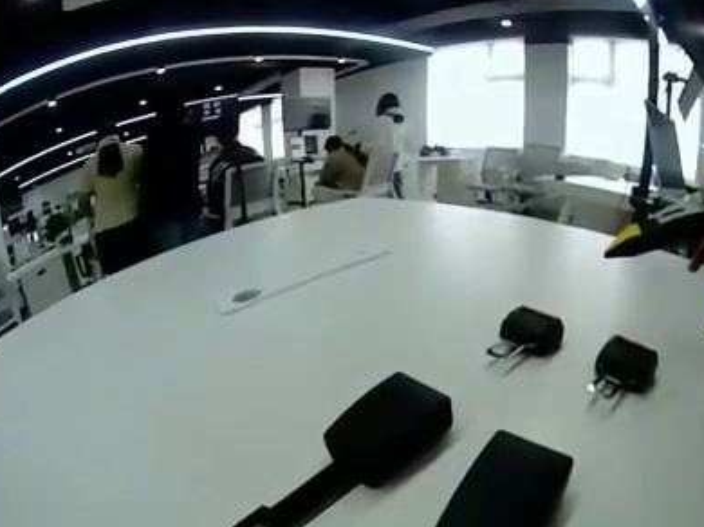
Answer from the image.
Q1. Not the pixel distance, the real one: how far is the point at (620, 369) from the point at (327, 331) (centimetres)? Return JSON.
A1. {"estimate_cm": 28.2}

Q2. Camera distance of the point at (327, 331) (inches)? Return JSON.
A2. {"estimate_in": 15.4}

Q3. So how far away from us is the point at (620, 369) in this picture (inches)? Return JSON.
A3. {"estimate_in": 9.7}

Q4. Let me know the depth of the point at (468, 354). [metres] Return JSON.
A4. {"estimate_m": 0.319}

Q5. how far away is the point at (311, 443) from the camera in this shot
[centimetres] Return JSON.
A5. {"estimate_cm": 24.1}

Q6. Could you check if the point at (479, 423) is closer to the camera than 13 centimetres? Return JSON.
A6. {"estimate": false}

